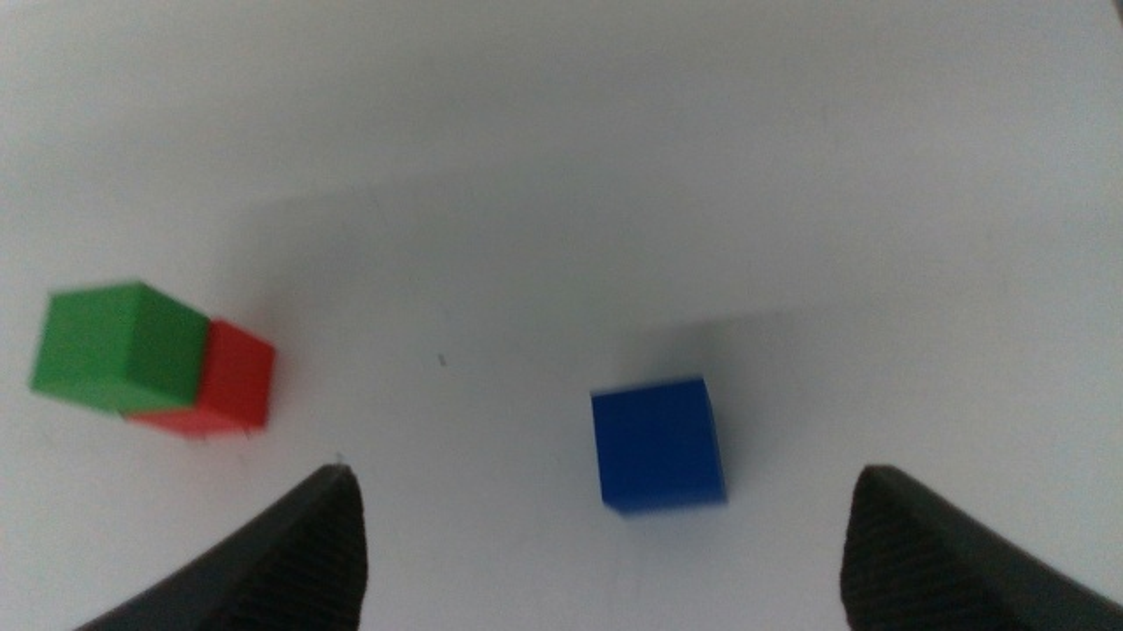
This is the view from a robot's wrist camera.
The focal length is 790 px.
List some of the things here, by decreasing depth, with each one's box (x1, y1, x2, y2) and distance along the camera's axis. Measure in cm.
- red cube: [128, 321, 275, 436], 41.4 cm
- green cube: [30, 282, 209, 414], 35.2 cm
- blue cube: [591, 377, 726, 515], 32.9 cm

